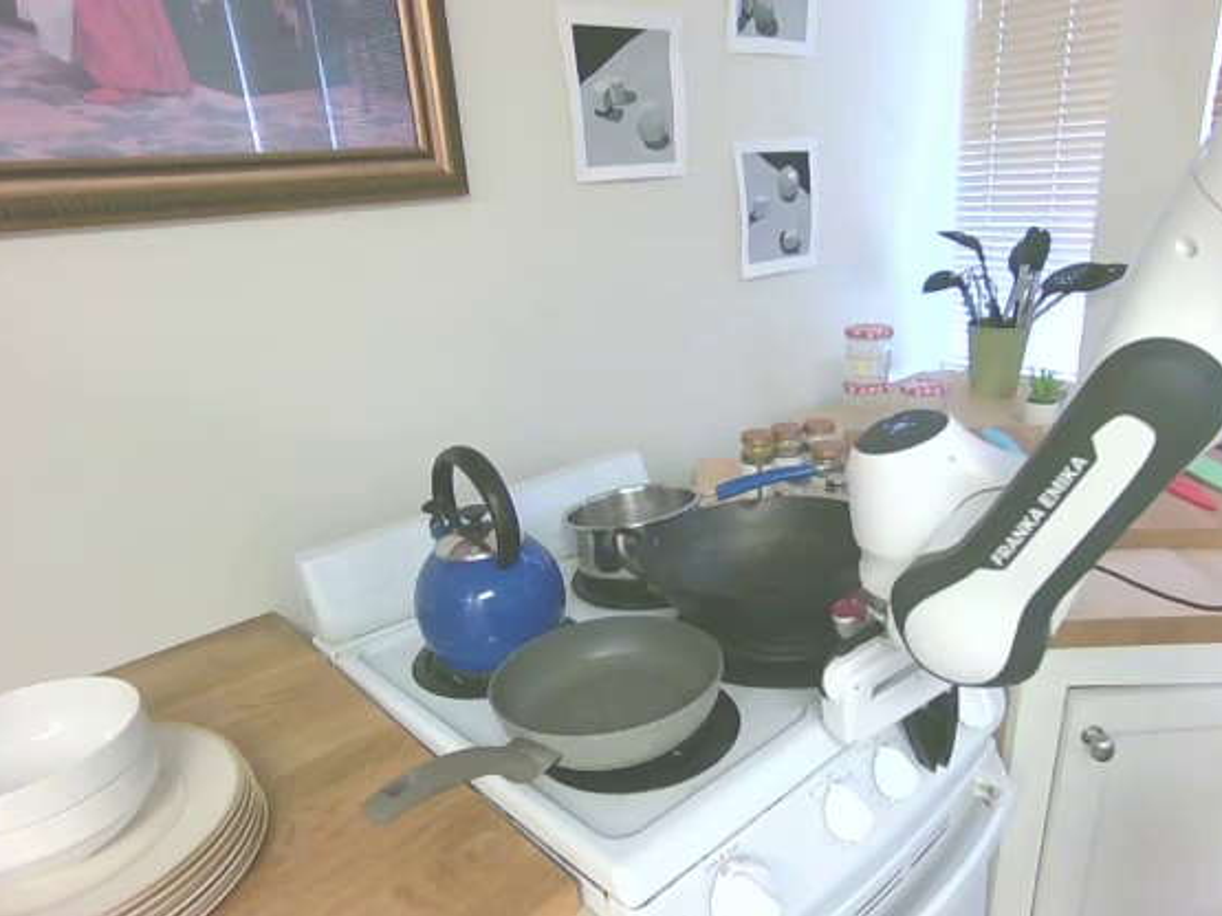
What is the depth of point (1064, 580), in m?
0.48
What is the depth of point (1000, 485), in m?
0.58
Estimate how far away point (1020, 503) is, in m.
0.47
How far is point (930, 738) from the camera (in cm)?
76.4
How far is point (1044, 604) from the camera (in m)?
0.49
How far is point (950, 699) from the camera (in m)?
0.76
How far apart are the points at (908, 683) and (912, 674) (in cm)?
0.8
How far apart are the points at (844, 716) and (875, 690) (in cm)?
3.4
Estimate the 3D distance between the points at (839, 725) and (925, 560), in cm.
21.2
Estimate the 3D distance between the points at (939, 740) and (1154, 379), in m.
0.44
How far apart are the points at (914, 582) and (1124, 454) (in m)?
0.15
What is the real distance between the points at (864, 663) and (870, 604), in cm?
4.7
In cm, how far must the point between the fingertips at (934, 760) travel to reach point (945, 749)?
2.4
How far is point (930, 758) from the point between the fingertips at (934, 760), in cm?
2.6
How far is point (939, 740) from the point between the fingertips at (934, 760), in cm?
3.8
